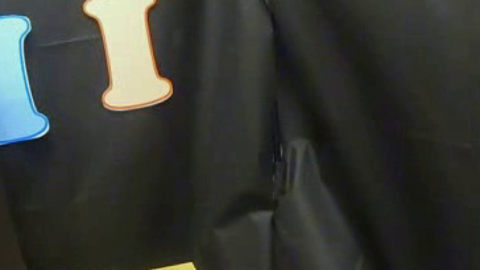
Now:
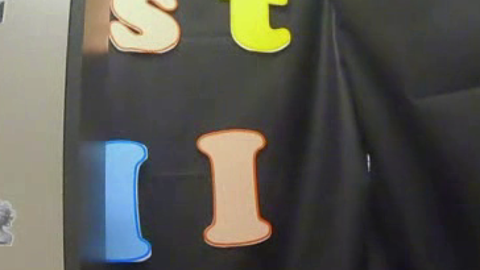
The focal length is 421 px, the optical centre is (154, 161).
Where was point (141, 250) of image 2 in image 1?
[37, 126]
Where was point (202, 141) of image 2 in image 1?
[88, 5]
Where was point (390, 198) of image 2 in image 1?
[294, 50]
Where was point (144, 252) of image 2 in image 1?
[40, 126]
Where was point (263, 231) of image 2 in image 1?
[163, 89]
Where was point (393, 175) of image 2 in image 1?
[295, 27]
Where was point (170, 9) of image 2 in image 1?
out of view
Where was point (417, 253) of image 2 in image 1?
[328, 106]
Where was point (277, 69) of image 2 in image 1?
out of view
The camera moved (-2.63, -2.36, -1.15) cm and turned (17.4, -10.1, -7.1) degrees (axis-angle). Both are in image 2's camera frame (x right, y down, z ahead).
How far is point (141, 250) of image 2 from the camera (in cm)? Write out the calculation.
Match in image 1: (37, 126)
Lens distortion: too large to triangulate
Estimated depth ≈ 36.6 cm
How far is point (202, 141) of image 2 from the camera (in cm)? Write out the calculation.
Match in image 1: (88, 5)
Lens distortion: too large to triangulate
Estimated depth ≈ 39.6 cm
